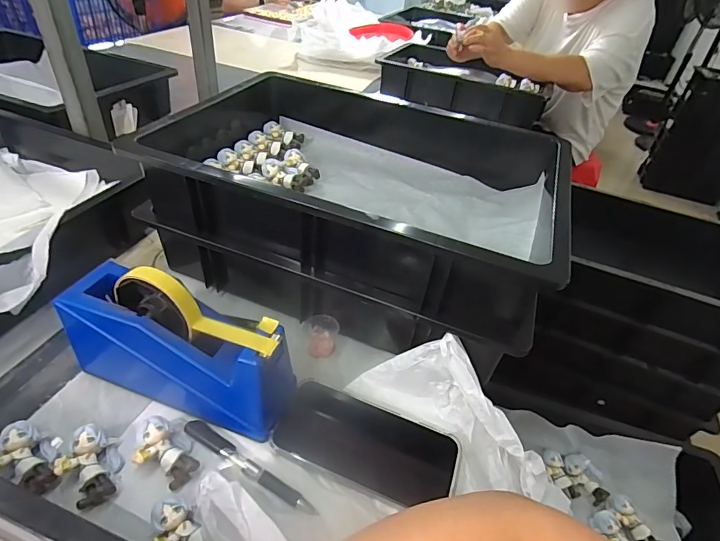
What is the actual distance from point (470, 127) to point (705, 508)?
1.957 ft

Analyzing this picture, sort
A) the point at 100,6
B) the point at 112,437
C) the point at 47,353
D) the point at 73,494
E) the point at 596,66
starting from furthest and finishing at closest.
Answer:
the point at 100,6, the point at 596,66, the point at 47,353, the point at 112,437, the point at 73,494

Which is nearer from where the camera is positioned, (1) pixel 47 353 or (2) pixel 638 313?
(1) pixel 47 353

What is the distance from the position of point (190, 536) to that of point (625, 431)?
0.567 m

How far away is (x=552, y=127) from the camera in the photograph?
137.1cm

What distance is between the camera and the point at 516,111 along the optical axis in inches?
39.96

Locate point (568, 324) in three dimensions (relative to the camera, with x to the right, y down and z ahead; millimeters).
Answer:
(363, 95, 744)

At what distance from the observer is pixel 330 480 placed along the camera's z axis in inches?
14.43

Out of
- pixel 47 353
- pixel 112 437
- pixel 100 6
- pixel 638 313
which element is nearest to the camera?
pixel 112 437

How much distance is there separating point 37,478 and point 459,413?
1.184 ft

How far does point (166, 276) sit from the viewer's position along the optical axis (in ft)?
1.167

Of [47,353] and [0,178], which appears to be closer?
[47,353]

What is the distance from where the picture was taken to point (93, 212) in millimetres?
505

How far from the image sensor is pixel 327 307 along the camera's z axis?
46.0 centimetres

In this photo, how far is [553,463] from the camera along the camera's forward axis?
578 mm

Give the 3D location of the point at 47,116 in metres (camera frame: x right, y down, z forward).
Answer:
(-0.460, -0.228, 0.629)

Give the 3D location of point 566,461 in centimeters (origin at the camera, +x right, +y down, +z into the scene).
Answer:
(28.3, 26.1, 58.5)

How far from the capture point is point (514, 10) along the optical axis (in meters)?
1.265

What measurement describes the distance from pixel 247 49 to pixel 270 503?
4.206 feet

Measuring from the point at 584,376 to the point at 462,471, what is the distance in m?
0.562

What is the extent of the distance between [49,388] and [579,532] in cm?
45.2

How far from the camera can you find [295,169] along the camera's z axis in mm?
562

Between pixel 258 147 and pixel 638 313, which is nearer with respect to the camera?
pixel 258 147
